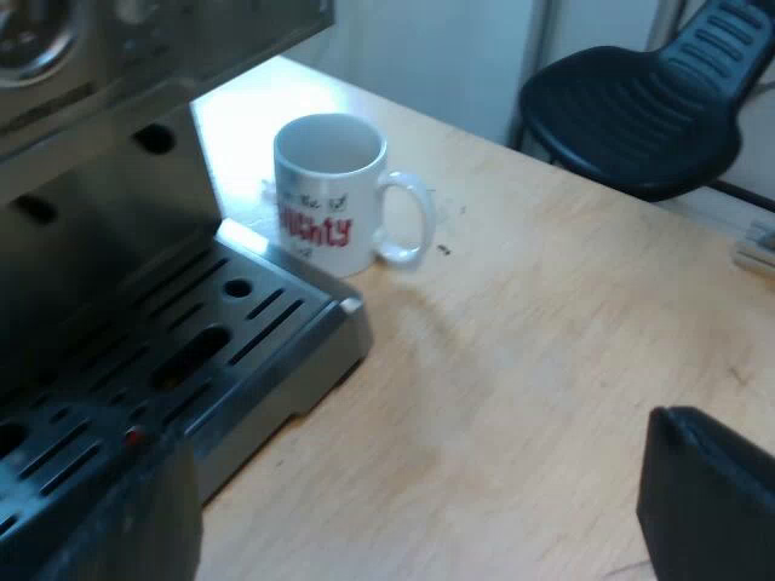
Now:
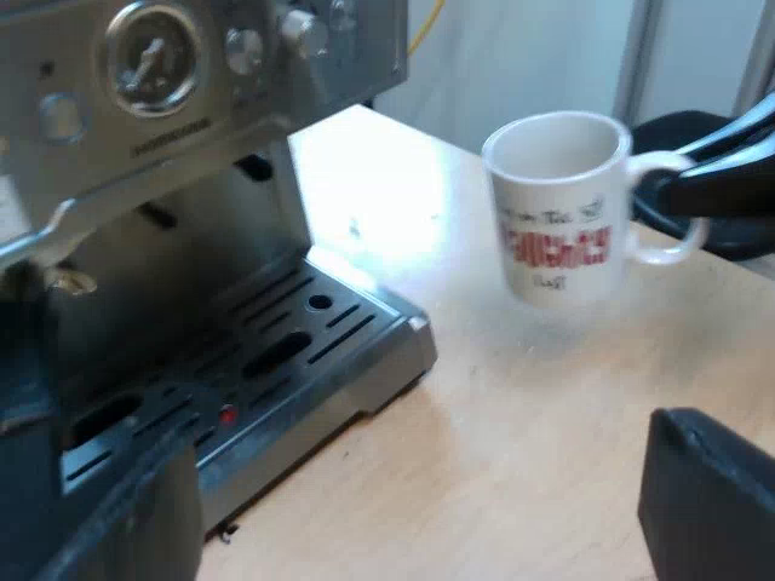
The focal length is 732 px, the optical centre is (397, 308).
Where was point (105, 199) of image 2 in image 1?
out of view
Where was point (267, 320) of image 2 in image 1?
[175, 314]
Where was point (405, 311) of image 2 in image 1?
[335, 293]
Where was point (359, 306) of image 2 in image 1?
[283, 291]
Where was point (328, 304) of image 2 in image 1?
[247, 290]
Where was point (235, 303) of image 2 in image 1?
[134, 295]
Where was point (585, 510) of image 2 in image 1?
[547, 499]
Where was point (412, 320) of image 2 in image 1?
[344, 302]
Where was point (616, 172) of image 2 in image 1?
moved
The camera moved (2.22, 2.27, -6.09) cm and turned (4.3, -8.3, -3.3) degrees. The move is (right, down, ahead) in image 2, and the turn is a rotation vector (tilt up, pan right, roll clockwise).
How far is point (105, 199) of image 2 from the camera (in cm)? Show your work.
Match in image 1: out of view, so can't triangulate
Estimated depth ≈ 29.6 cm
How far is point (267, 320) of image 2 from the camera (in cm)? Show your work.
Match in image 1: (175, 314)
Lens distortion: small
Without the rotation = (175, 314) rotated by (-4.3, 8.3, 3.3) degrees = (285, 359)
Disparity in y = 359 - 320 = 39 px
Pixels from centre = 359 - 308 = 51 px
Depth = (focal length · move down - pixels from centre · move ahead) / disparity = (732 · 2.27 - 51 · (-6.09)) / 39 = (1661.64 - (-310.59)) / 39 = 1972.23 / 39 = 50.6 cm
